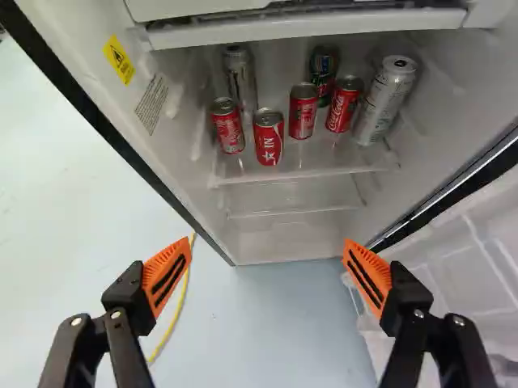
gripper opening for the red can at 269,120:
53 millimetres
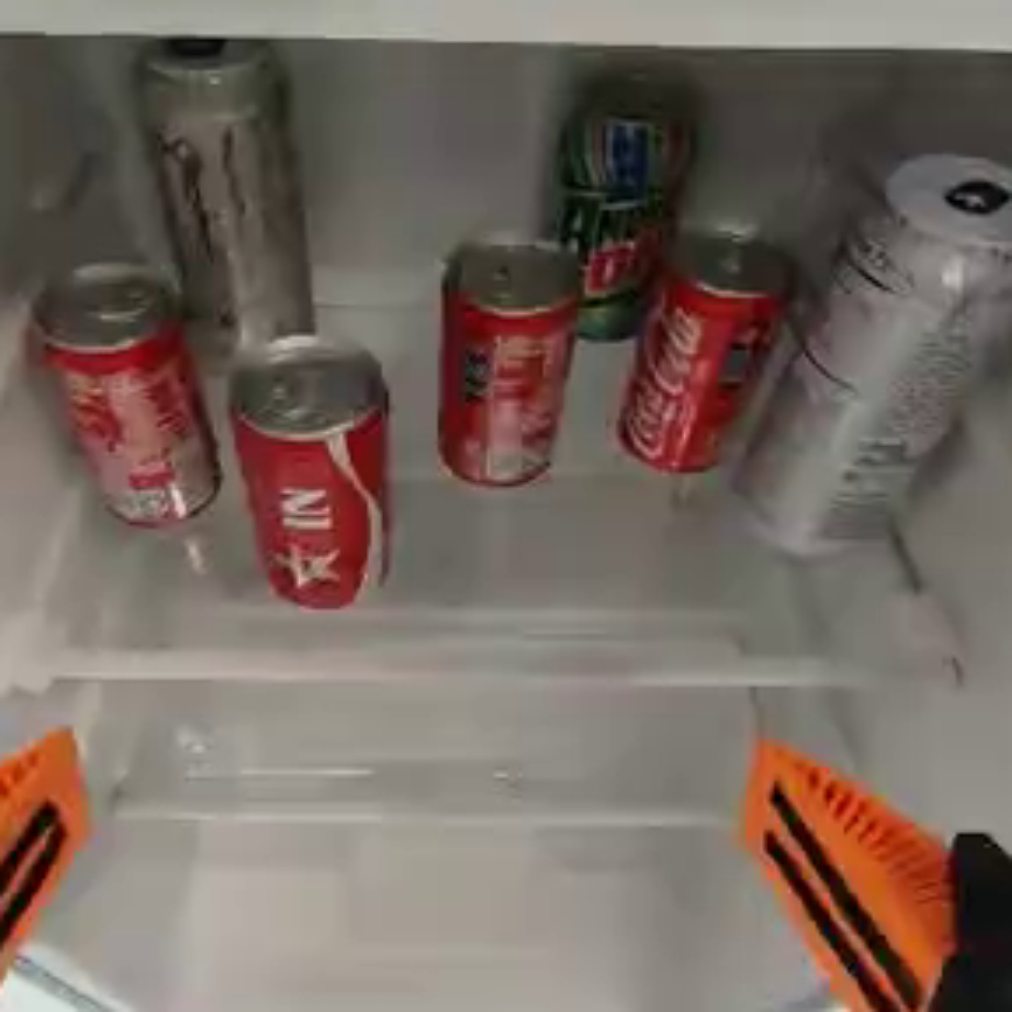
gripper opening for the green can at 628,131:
58 millimetres
